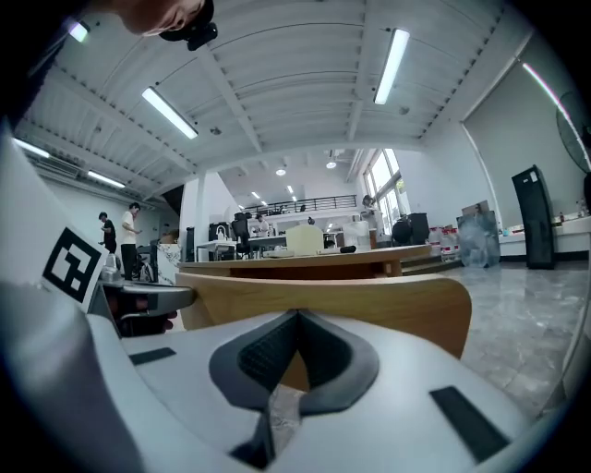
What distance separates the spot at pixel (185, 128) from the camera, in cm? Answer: 157.6 centimeters
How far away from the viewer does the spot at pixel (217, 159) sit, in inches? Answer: 113.5 inches
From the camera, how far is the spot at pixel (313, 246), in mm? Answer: 483 millimeters
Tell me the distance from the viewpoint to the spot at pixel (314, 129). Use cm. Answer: 243.8 centimeters
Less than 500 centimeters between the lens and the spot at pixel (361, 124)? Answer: Yes
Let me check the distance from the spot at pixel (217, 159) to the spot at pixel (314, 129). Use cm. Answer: 236.6 centimeters
